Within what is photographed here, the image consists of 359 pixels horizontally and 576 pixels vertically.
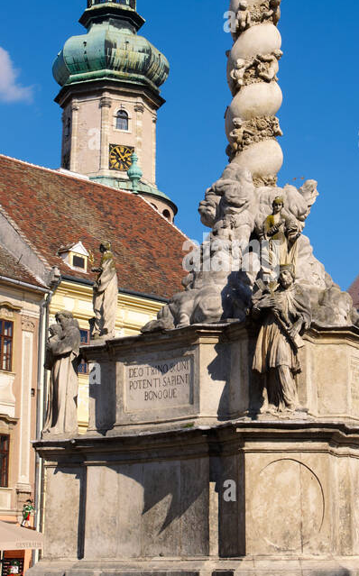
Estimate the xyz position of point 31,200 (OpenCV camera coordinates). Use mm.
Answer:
(-5841, -3448, 42901)

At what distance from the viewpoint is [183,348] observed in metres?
12.0

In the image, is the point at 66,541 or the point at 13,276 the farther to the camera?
the point at 13,276

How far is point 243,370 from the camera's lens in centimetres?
1149

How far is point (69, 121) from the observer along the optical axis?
67644 millimetres

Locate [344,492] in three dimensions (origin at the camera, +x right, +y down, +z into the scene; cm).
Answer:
(168, 209, 1093)

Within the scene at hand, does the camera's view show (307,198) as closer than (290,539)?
No

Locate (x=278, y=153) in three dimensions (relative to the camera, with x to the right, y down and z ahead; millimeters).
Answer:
(1246, -1694, 13568)

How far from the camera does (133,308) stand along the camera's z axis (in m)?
40.7

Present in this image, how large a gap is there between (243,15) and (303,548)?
7005 mm

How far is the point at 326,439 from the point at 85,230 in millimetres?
33764

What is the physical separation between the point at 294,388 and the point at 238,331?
1003 mm

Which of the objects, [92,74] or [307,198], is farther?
[92,74]

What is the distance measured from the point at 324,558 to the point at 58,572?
10.7 feet

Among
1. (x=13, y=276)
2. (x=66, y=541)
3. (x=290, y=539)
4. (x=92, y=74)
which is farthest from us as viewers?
(x=92, y=74)

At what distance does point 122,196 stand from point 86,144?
56.0ft

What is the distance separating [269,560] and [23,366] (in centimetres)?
2788

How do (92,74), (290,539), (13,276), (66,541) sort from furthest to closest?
(92,74) > (13,276) > (66,541) > (290,539)

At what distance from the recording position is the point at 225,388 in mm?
11619

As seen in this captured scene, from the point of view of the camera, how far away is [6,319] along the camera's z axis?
123ft

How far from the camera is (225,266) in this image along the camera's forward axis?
12.7 meters

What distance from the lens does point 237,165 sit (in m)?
13.5

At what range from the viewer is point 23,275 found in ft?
126
